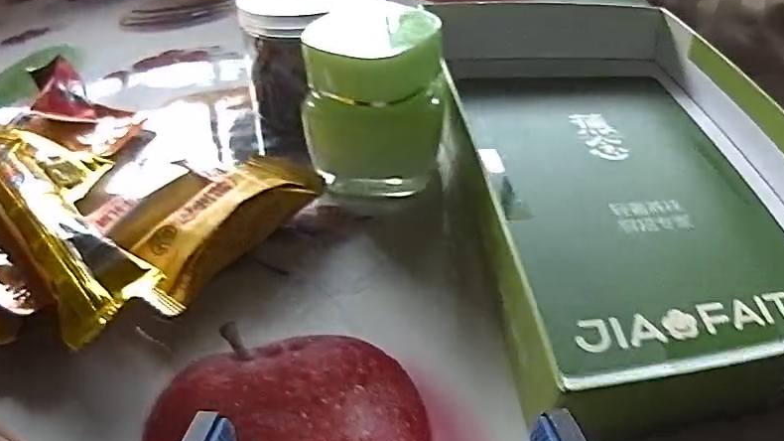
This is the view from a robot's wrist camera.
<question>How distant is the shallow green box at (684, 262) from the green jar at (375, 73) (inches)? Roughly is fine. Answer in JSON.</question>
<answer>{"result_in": 5}</answer>
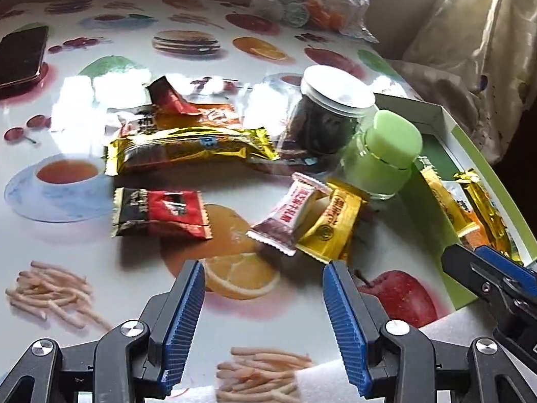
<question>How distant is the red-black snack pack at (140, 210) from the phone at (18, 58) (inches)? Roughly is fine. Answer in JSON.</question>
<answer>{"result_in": 11}</answer>
